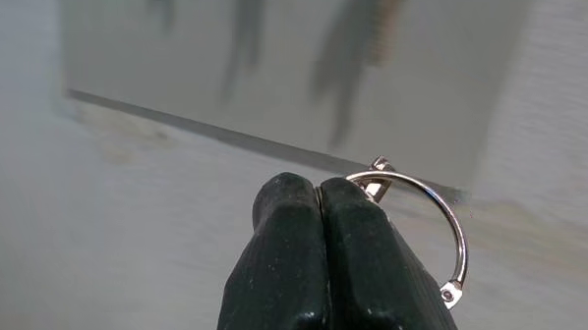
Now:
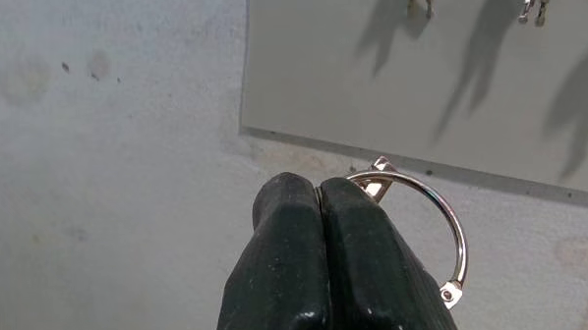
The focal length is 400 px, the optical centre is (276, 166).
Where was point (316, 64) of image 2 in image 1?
[114, 22]
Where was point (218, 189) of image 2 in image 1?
[56, 152]
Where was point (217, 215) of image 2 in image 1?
[60, 180]
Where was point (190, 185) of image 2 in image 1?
[33, 148]
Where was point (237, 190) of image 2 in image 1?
[72, 154]
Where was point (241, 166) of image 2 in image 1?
[71, 129]
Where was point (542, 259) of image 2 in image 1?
hidden
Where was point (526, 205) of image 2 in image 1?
[311, 175]
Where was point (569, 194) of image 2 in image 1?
[346, 165]
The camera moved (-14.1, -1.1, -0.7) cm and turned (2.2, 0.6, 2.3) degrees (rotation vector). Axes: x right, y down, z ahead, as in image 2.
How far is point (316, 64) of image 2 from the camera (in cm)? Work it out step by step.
Same point in image 1: (114, 22)
Lens distortion: small
Corrected for the turn = (114, 22) rotated by (-2.2, -0.6, -2.3) degrees = (106, 45)
Shift in x = 106 − 316 = -210 px
Pixels from centre = 106 − 276 = -170 px
Depth = (focal length × move right − pixels from centre × move ahead) ÷ shift = (400 × (-14.1) − (-170) × (-0.7)) ÷ (-210) = (-5640 − 119) ÷ (-210) = -5759 ÷ (-210) = 27.4 cm
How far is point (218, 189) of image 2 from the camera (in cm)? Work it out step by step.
Same point in image 1: (56, 152)
Lens distortion: small
Corrected for the turn = (56, 152) rotated by (-2.2, -0.6, -2.3) degrees = (50, 176)
Shift in x = 50 − 218 = -168 px
Pixels from centre = 50 − 276 = -226 px
Depth = (focal length × move right − pixels from centre × move ahead) ÷ shift = (400 × (-14.1) − (-226) × (-0.7)) ÷ (-168) = (-5640 − 158.2) ÷ (-168) = -5798.2 ÷ (-168) = 34.5 cm
